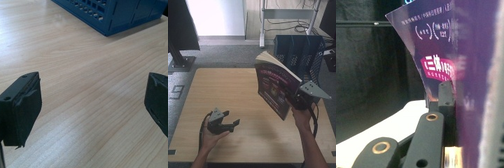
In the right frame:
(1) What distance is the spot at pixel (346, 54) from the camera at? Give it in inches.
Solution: The depth of the spot at pixel (346, 54) is 48.1 inches.
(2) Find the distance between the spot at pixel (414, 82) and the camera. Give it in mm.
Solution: The distance between the lens and the spot at pixel (414, 82) is 1740 millimetres.
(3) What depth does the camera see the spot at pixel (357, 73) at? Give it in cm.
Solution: The distance from the camera to the spot at pixel (357, 73) is 129.1 centimetres.
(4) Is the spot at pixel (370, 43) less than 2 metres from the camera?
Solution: Yes
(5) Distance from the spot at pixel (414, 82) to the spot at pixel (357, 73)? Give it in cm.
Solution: The direct distance between the spot at pixel (357, 73) and the spot at pixel (414, 82) works out to 62.7 centimetres.
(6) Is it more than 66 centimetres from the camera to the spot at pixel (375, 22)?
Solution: Yes
